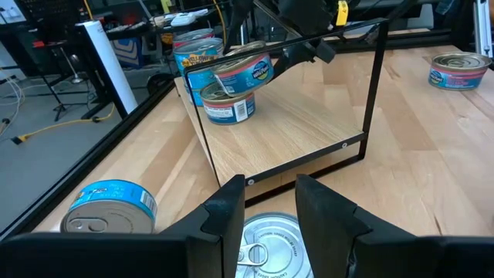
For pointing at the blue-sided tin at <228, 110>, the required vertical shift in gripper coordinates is down.
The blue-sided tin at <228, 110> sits 36.9 centimetres from the camera.
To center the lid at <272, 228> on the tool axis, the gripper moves 1.4 centimetres right and 12.8 centimetres down.
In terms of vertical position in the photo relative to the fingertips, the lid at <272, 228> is further down.
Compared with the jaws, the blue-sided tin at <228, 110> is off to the left.
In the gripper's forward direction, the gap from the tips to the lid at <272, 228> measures 12.8 centimetres.
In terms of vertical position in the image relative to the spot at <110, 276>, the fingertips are further up.
